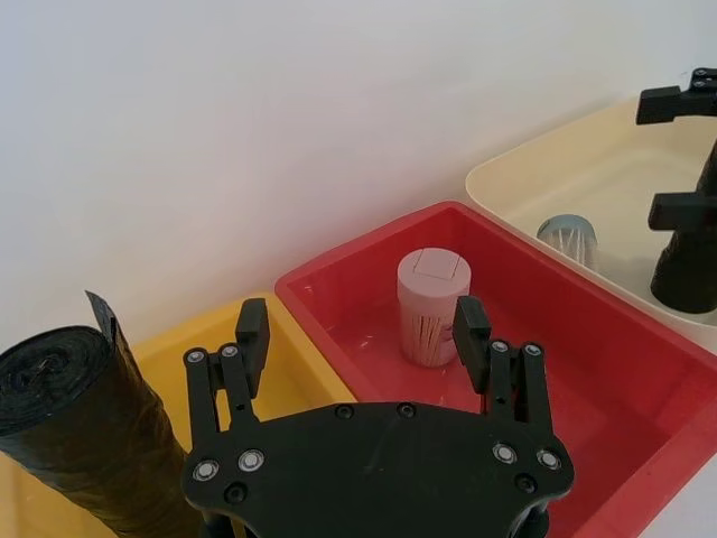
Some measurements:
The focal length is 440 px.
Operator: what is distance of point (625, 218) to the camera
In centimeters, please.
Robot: The camera is 46.4cm from point (625, 218).
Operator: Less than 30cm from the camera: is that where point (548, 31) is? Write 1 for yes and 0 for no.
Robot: 0
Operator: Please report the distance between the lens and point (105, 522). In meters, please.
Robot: Around 0.193m.
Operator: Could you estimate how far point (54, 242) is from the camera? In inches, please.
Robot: Around 10.7in.
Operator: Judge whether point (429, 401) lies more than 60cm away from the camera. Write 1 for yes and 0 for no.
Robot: 0
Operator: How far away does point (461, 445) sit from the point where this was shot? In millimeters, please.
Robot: About 101mm from the camera.
